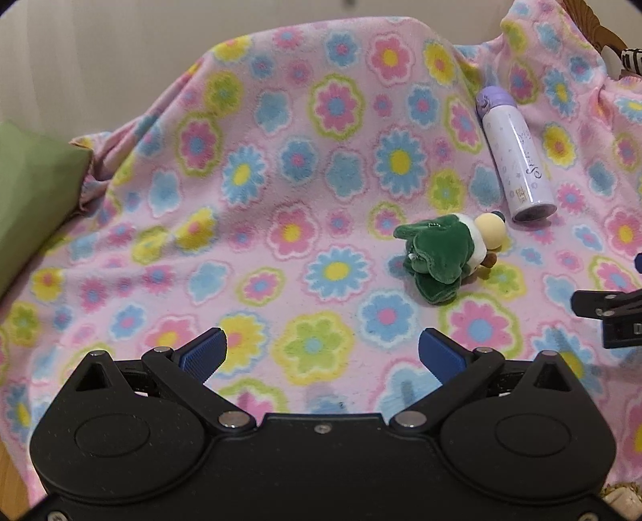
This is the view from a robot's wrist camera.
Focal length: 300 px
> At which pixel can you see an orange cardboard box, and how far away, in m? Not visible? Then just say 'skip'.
skip
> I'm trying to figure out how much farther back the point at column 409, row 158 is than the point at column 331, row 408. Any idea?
0.155 meters
